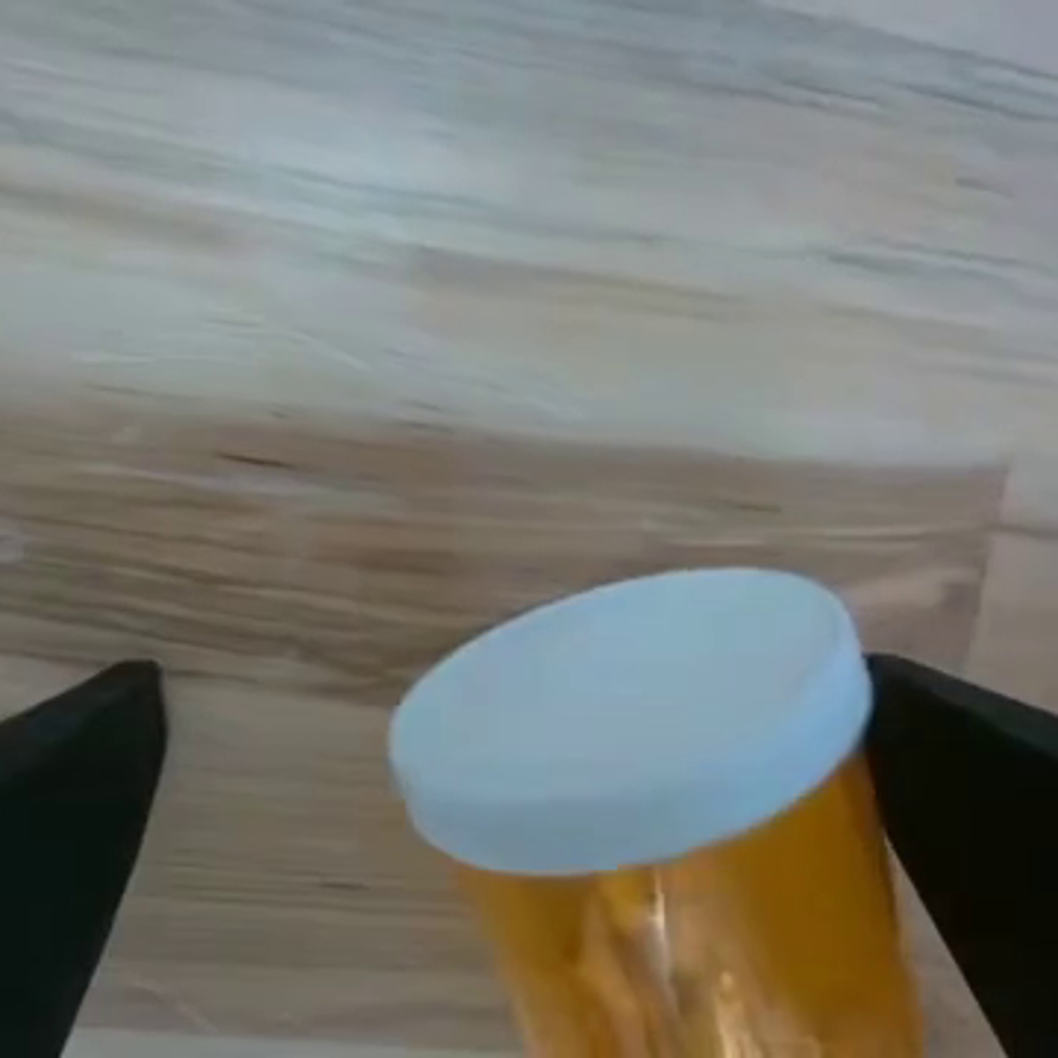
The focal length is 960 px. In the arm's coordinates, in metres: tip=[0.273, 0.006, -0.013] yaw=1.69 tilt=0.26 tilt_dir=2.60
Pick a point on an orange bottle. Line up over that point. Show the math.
Orange bottle: at (671, 780)
Spot straight below the gripper: (502, 703)
Error right in the image ≈ 0.010 m
Error up in the image ≈ 0.000 m
Image right, in the arm's axes = (cos(yaw), sin(yaw)) = (cos(1.69), sin(1.69)) = (-0.119, 0.993)
Image up, in the arm's axes = (-sin(yaw), cos(yaw)) = (-0.993, -0.119)
Move = error right × image right + error up × image up = 0.010 × (-0.119, 0.993) + 0.000 × (-0.993, -0.119) = (-0.001, 0.010) m
New position = tip + move = (0.273, 0.006) + (-0.001, 0.010) = (0.272, 0.016) m
Length of the move = √((-0.001)² + 0.010²) = 0.010 m
Lined up already (within 0.02 m)? 0.010 < 0.02, so yes
